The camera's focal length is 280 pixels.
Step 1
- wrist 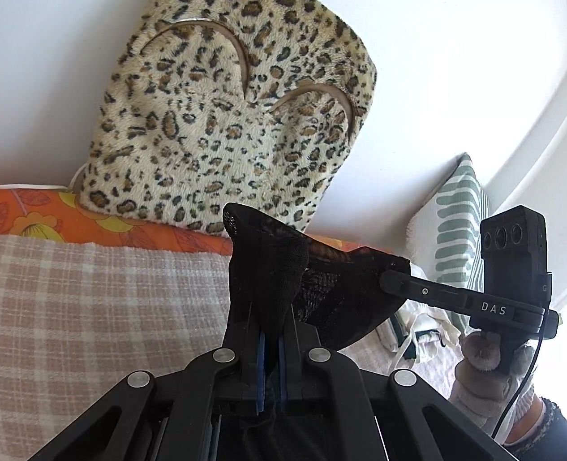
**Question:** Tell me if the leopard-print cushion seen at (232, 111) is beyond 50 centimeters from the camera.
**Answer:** no

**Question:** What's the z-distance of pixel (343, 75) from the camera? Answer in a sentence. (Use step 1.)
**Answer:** That's 33.7 centimeters.

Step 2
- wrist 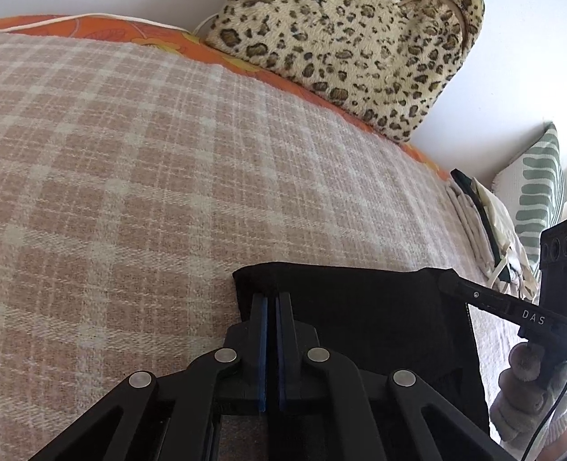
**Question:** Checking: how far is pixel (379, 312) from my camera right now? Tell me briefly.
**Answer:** Roughly 16.4 centimeters from the viewpoint.

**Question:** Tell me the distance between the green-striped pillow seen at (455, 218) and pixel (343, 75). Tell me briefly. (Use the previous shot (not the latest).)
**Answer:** ~65.8 centimeters

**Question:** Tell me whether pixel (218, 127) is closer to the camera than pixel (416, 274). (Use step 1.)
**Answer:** yes

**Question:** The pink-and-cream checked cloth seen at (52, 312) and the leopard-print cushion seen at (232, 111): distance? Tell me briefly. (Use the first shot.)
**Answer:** Around 30.2 centimeters, point to point.

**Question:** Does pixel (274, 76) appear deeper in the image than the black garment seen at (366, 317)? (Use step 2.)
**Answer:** yes

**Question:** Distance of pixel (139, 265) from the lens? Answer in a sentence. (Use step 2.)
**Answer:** I'd say 11.5 centimeters.

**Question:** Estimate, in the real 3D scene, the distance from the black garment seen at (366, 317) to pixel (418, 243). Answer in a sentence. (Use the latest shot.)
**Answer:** They're about 15.3 centimeters apart.

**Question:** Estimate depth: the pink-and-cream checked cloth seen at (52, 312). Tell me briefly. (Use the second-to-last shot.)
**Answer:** Approximately 17.7 centimeters.

